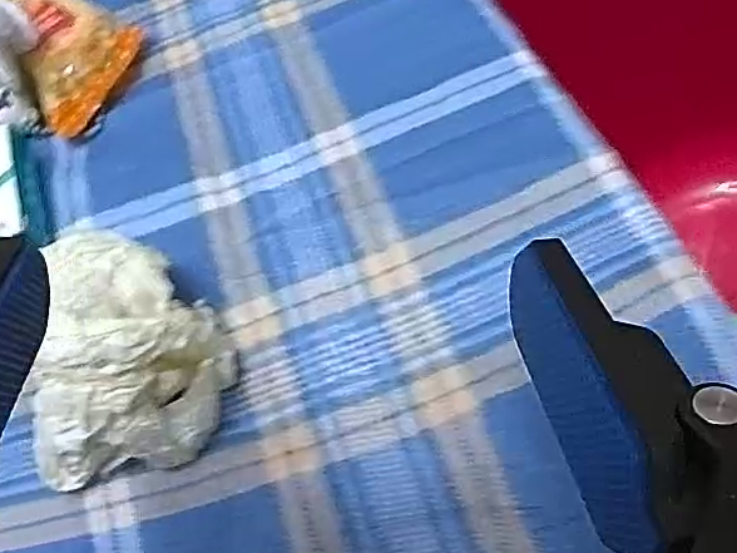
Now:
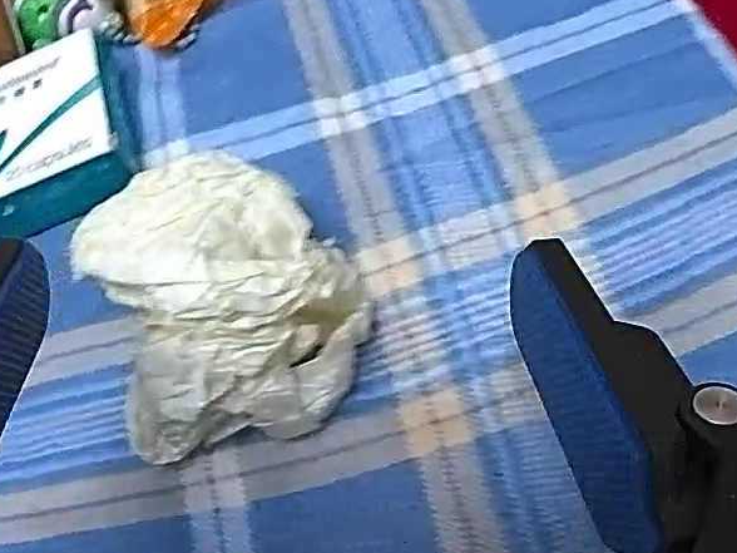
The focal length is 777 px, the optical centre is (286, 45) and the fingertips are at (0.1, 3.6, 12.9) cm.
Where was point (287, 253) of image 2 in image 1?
[151, 312]
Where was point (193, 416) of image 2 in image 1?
[81, 448]
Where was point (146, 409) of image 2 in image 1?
[46, 443]
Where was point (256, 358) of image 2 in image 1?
[123, 398]
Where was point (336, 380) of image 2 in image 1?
[200, 417]
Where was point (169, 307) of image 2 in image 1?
[51, 357]
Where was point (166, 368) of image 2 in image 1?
[55, 407]
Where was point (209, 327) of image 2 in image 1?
[83, 373]
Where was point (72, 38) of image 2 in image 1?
out of view
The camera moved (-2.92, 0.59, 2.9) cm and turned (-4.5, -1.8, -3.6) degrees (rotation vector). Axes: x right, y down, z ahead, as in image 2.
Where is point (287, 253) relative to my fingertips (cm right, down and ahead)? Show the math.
Match in image 1: (151, 312)
Lens distortion: too large to triangulate
Depth by eye ≈ 14.1 cm
Right of the camera = (x − centre x) × depth ÷ focal length = (287 − 286) × 14.1 ÷ 777 = 0.0 cm
Down from the camera = (y − centre y) × depth ÷ focal length = (253 − 45) × 14.1 ÷ 777 = 3.8 cm
Offset = (right, down, depth) − fingertips = (0.0, 3.8, 14.1) − (0.1, 3.6, 12.9) = (-0.1, 0.2, 1.2) cm
Is that point where the fingertips would close? maybe
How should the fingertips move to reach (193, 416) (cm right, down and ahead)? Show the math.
Match in image 1: (81, 448)
Lens distortion: too large to triangulate
Depth by eye ≈ 13.0 cm
Right of the camera ≈ -1.7 cm
Down from the camera ≈ 6.8 cm
Offset = (right, down, depth) − fingertips = (-1.7, 6.8, 13.0) − (0.1, 3.6, 12.9) = (-1.8, 3.2, 0.1) cm
Is that point where the fingertips would close? no
